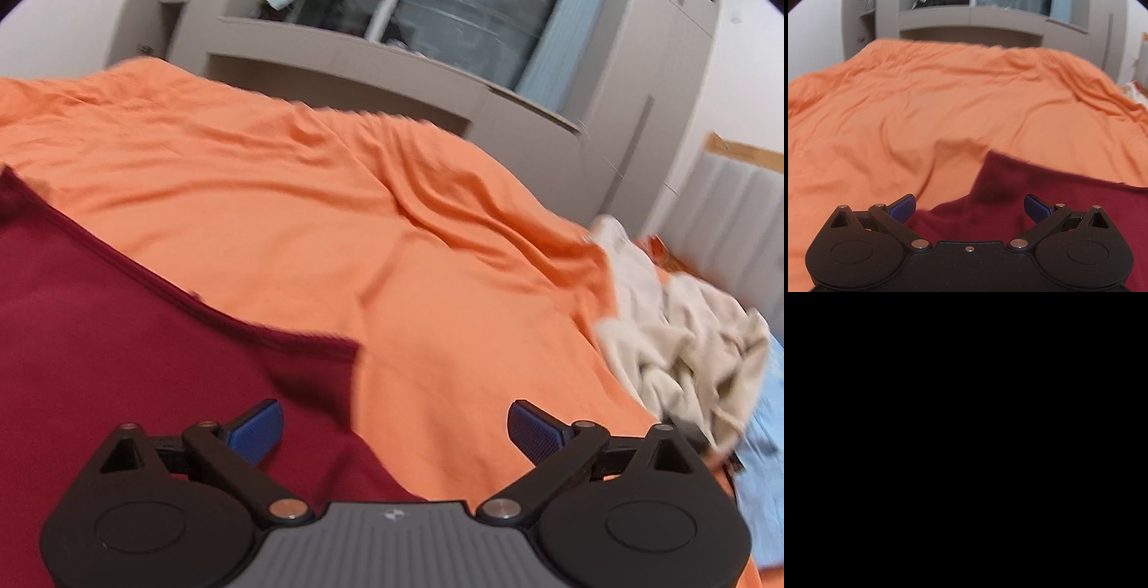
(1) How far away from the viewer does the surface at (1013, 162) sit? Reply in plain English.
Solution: Looking through the camera, the surface at (1013, 162) is about 20.6 centimeters away.
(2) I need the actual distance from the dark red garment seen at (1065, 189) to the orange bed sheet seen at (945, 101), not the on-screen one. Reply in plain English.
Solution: As the crow flies, the dark red garment seen at (1065, 189) to the orange bed sheet seen at (945, 101) is 34.2 centimeters.
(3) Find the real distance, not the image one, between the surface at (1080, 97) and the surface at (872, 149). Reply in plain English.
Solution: The distance separating the surface at (1080, 97) and the surface at (872, 149) is roughly 70.1 centimeters.
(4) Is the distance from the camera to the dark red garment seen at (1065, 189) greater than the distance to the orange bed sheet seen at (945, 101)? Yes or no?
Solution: No
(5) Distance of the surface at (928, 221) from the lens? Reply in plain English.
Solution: The z-distance from the camera to the surface at (928, 221) is 15.9 centimeters.
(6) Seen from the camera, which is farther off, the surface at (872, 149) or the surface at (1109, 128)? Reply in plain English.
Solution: Of the surface at (872, 149) and the surface at (1109, 128), the camera is farther from the surface at (1109, 128).
